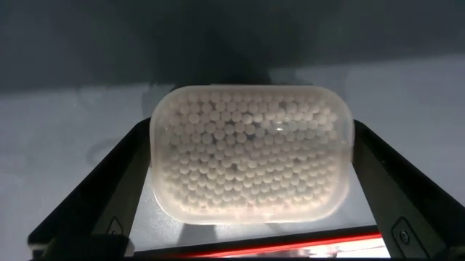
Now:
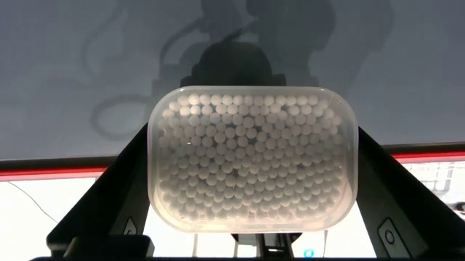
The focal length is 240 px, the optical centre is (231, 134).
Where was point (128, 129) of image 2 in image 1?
hidden
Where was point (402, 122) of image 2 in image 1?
hidden
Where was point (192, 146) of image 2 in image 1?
moved
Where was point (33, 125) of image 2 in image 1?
[22, 226]
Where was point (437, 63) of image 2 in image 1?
[411, 144]
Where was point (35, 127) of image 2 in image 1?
[24, 228]
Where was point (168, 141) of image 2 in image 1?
moved
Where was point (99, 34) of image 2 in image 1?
[86, 137]
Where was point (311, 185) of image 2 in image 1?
moved
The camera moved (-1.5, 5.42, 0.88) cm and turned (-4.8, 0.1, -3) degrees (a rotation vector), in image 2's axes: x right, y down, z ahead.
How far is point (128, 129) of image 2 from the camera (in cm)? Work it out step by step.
Match in image 1: hidden, so can't triangulate
Depth ~ 18.4 cm
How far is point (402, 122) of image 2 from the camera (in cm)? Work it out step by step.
Match in image 1: hidden, so can't triangulate
Depth ~ 18.9 cm
